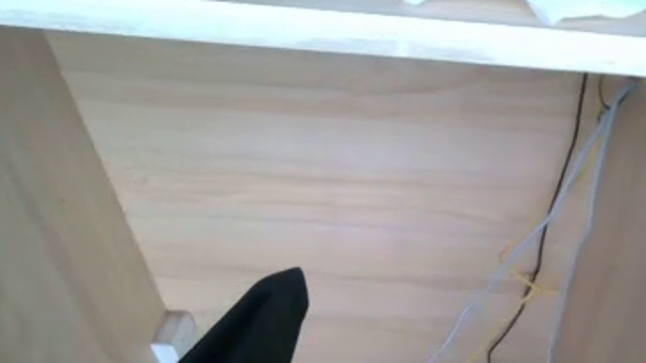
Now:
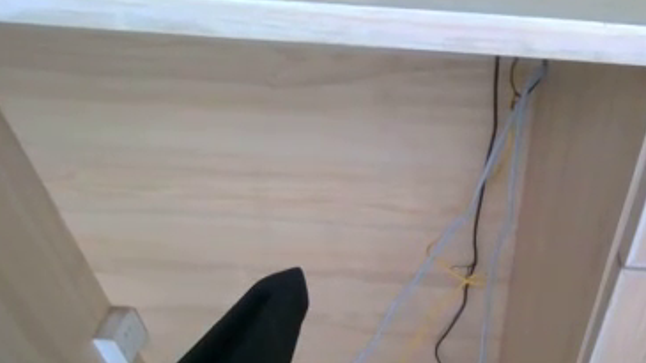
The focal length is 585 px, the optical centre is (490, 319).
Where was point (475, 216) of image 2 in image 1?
[544, 224]
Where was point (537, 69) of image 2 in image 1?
[626, 83]
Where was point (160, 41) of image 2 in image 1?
[250, 48]
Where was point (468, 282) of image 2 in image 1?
[533, 289]
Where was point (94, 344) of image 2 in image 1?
[152, 348]
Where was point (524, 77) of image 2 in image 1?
[614, 89]
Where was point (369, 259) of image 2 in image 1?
[432, 265]
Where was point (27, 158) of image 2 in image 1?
[101, 163]
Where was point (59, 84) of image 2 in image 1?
[143, 89]
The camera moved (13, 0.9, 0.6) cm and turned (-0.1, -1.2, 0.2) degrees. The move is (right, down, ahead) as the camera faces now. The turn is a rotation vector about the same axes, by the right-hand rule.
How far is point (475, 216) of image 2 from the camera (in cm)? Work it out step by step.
Same point in image 1: (544, 224)
Lens distortion: small
Without the rotation = (544, 224) rotated by (0.1, 1.2, -0.2) degrees = (556, 223)
Shift in x = 556 − 475 = 81 px
Pixels from centre = 556 − 490 = 66 px
Depth = (focal length × move right − pixels from centre × move ahead) ÷ shift = (585 × 13 − 66 × 0.6) ÷ 81 = (7605 − 39.6) ÷ 81 = 7565.4 ÷ 81 = 93.4 cm
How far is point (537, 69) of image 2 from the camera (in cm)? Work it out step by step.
Same point in image 1: (626, 83)
Lens distortion: small
Without the rotation = (626, 83) rotated by (0.1, 1.2, -0.2) degrees = (638, 80)
Shift in x = 638 − 537 = 101 px
Pixels from centre = 638 − 490 = 148 px
Depth = (focal length × move right − pixels from centre × move ahead) ÷ shift = (585 × 13 − 148 × 0.6) ÷ 101 = (7605 − 88.8) ÷ 101 = 7516.2 ÷ 101 = 74.4 cm
